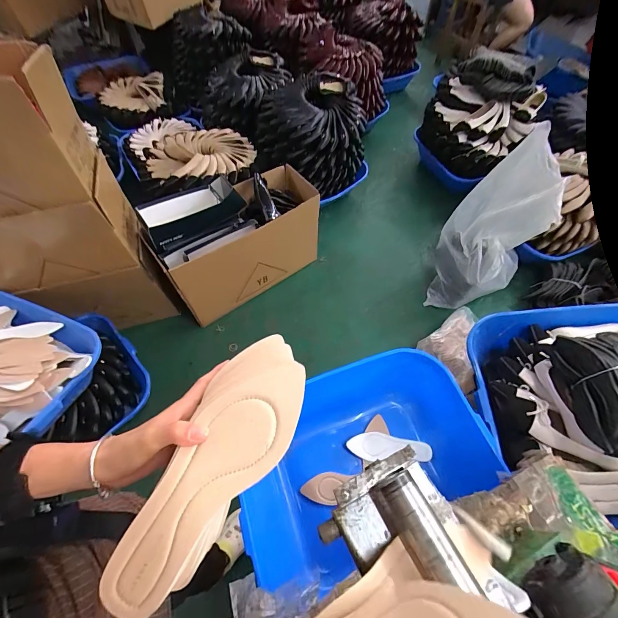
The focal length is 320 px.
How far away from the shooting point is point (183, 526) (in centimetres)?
25.7

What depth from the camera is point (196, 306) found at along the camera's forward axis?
149.9 centimetres

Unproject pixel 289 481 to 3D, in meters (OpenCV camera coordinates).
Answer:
(-0.051, 0.460, 0.838)

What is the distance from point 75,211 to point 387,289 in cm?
130.3

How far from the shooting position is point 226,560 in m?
0.969

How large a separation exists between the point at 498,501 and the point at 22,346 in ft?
4.288

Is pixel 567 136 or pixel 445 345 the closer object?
pixel 445 345

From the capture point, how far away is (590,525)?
52.8 centimetres

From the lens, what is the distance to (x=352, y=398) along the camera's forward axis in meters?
0.915

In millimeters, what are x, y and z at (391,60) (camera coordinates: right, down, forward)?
(588, -1767, 2238)

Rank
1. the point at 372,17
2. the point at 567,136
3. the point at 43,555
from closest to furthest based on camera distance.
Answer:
the point at 43,555 → the point at 567,136 → the point at 372,17

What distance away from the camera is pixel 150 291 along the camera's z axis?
1303mm

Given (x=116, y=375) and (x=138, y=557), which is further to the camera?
(x=116, y=375)

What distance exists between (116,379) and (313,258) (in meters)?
0.954

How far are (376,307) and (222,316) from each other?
0.785m

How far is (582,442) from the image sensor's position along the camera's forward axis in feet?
2.303

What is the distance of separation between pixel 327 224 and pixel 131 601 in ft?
5.484

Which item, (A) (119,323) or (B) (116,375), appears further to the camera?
(A) (119,323)

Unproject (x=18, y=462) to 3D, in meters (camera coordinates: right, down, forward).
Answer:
(-0.249, 0.131, 0.270)

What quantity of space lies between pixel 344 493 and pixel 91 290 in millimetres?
1337

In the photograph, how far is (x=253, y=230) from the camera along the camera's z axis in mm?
1219

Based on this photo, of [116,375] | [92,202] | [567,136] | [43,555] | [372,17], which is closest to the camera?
[43,555]

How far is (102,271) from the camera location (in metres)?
1.114
